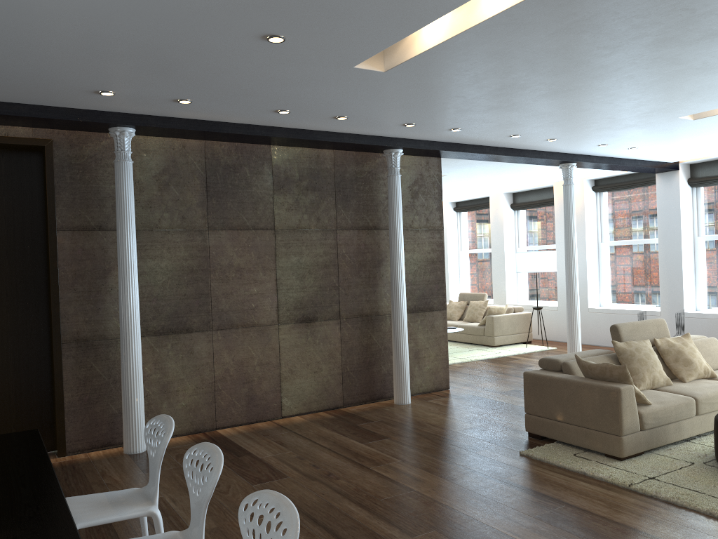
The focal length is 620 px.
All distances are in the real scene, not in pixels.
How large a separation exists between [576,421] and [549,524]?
5.04 ft

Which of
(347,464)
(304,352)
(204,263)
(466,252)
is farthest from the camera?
(466,252)

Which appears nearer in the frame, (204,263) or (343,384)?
(204,263)

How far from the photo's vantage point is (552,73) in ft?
15.5

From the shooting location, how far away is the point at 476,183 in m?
11.3

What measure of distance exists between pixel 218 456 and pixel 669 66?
14.0 ft

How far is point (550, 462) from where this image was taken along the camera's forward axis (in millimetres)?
4822

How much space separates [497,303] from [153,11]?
1088 cm

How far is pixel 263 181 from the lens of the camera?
654cm

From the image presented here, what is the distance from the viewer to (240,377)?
6366 millimetres

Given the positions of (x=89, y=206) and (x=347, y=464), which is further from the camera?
(x=89, y=206)

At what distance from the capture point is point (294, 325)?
22.0ft

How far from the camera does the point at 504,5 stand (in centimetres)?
350

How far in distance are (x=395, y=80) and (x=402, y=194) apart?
2.77 metres

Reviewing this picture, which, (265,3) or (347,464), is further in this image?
(347,464)

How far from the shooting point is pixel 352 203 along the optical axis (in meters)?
7.09

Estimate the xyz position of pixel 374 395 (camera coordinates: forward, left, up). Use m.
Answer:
(7.21, -0.17, -1.46)

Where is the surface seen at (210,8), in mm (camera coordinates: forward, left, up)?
(3330, 798, 1395)

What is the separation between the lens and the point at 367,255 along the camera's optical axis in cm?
719

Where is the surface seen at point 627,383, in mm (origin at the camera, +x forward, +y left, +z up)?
(4872, -2107, -893)

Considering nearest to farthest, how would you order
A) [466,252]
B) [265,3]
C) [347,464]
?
1. [265,3]
2. [347,464]
3. [466,252]

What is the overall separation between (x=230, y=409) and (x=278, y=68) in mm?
3513

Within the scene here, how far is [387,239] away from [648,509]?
4.18m
